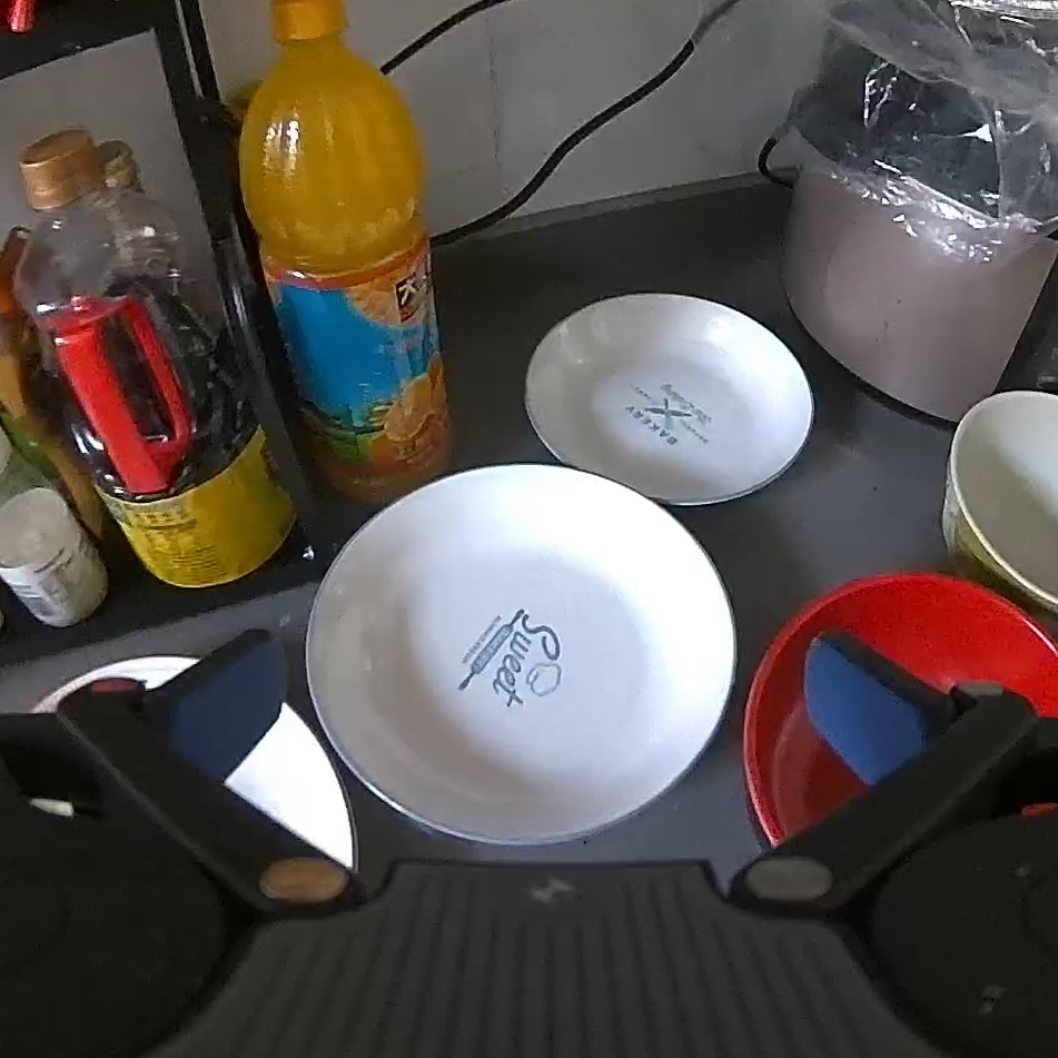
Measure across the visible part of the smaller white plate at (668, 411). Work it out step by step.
True size: about 17.7 cm
Opposite edges: (540, 340), (802, 450)
Apparent size = sqrt((802 - 540)^2 + (450 - 340)^2) = 284 px
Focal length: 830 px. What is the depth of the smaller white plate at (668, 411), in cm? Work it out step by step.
Depth = focal length * true size / apparent size = 830 * 17.7 / 284 = 51.7 cm
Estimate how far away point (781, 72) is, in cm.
58.1
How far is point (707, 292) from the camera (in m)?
0.603
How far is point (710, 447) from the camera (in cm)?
50.2
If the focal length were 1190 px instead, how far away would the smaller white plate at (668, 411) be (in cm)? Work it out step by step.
Depth = focal length * true size / apparent size = 1190 * 17.7 / 284 = 74.2 cm
